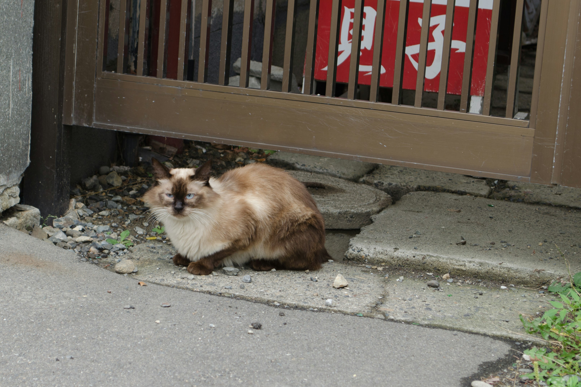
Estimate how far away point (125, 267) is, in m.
3.373
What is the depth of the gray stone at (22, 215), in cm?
374.4
